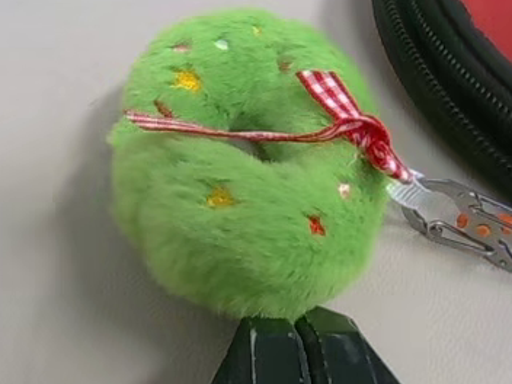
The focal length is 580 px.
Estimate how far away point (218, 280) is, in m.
0.088
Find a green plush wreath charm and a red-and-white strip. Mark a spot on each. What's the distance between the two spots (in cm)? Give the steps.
Green plush wreath charm: at (265, 232), depth ≈ 8.8 cm
Red-and-white strip: at (352, 125), depth ≈ 9.9 cm
Difference across the image ≈ 2.5 cm
Depth difference = 9.9 − 8.8 = 1.1 cm
Straight-line distance = √(difference across the image² + depth difference²) = √(2.5² + 1.1²) = 2.7 cm
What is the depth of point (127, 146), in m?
0.100
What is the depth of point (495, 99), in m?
0.118
